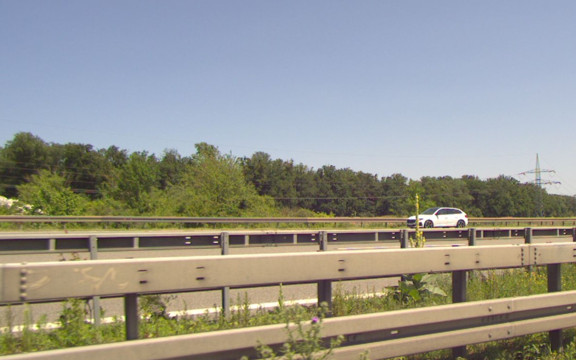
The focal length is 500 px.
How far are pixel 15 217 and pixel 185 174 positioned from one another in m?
35.4

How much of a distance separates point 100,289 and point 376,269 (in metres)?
1.85

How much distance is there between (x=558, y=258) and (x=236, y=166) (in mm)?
53178

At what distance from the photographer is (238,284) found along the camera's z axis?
3136 mm

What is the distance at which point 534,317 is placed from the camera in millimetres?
4018

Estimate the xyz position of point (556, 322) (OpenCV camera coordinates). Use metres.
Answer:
(2.34, 1.19, 4.11)

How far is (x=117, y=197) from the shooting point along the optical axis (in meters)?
64.6

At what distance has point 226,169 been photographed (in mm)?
56056

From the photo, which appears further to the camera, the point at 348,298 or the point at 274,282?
the point at 348,298

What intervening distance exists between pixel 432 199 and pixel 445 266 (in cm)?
5632

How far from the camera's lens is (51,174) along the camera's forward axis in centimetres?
7663

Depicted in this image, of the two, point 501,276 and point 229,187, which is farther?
point 229,187

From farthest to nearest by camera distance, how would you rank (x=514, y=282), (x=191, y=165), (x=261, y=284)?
(x=191, y=165) → (x=514, y=282) → (x=261, y=284)

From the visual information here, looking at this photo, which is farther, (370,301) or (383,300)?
(370,301)

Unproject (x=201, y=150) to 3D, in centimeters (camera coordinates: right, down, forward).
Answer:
(-1027, -336, 6137)

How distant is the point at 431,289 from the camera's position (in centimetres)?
628

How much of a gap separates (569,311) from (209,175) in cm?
5189

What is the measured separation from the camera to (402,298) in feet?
20.5

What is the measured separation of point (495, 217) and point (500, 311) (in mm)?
36982

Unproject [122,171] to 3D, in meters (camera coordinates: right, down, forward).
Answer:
(-20.09, -0.90, 63.22)

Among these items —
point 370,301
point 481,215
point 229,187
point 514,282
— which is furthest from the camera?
point 229,187

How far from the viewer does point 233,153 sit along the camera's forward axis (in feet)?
185

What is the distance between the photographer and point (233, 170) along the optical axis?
56.6m
